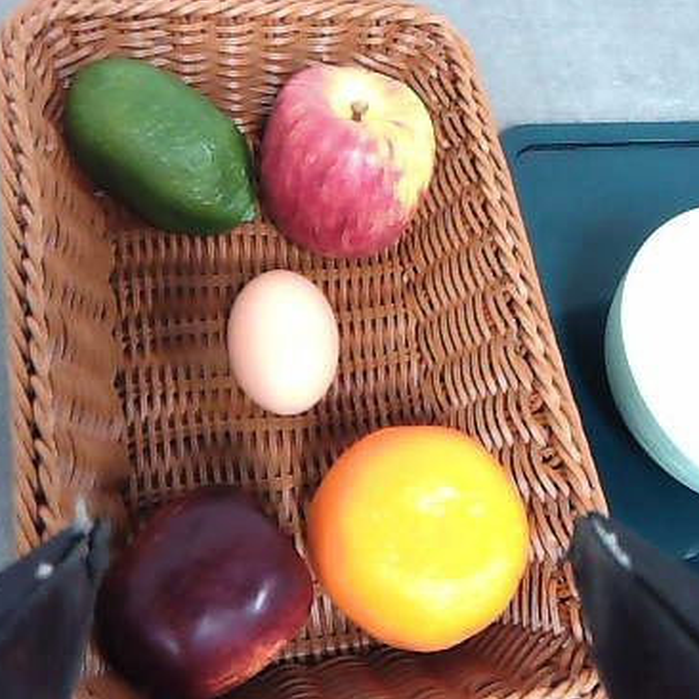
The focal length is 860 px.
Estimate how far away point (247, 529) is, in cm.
27.6
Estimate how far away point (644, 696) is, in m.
0.103
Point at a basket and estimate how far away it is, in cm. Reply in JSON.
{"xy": [134, 415], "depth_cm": 33.9}
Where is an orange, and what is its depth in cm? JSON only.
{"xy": [419, 535], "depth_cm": 28.4}
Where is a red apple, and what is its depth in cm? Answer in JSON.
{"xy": [346, 163], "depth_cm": 32.5}
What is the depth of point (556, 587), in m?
0.314
